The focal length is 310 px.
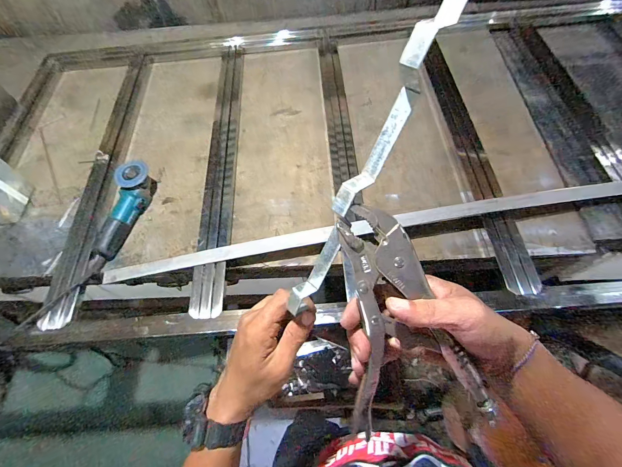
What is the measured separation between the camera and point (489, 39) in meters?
1.173

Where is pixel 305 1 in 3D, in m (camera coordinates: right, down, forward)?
(-0.033, -1.340, 1.780)

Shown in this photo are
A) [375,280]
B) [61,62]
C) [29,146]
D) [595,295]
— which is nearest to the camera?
[375,280]

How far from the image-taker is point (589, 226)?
2.667 ft

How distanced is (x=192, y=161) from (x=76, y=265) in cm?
44.6

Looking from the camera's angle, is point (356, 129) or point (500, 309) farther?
point (356, 129)

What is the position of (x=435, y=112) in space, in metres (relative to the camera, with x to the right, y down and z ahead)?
(0.419, -0.407, 1.027)

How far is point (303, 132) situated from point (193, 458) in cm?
94.3

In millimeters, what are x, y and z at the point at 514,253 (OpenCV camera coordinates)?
(516, 50, 769)

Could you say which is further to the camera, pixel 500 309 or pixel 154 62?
pixel 154 62

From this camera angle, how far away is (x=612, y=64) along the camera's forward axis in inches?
43.22

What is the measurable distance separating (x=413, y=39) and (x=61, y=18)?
8.592 ft

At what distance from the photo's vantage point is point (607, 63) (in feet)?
3.633

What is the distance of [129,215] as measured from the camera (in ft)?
2.938

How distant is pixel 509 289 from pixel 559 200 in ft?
1.015

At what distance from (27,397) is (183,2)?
2251 millimetres

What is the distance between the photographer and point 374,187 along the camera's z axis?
0.924 metres

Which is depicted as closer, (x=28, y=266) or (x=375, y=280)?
(x=375, y=280)

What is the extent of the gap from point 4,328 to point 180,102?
3.255 ft

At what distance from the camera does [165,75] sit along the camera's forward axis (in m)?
1.242

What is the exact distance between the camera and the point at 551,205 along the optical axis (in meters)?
0.817

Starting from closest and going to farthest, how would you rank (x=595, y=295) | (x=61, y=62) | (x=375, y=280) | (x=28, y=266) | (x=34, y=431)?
(x=375, y=280)
(x=595, y=295)
(x=28, y=266)
(x=61, y=62)
(x=34, y=431)

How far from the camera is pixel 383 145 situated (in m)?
0.254
